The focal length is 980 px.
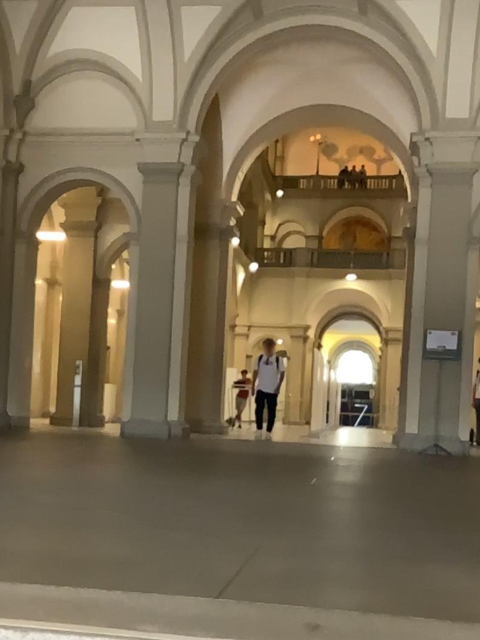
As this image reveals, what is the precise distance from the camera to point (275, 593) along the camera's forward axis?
7.96 feet

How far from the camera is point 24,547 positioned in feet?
9.48

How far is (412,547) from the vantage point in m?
3.28

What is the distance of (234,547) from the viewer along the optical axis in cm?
312

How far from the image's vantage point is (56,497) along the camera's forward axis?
13.8ft

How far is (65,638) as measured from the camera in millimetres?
1918
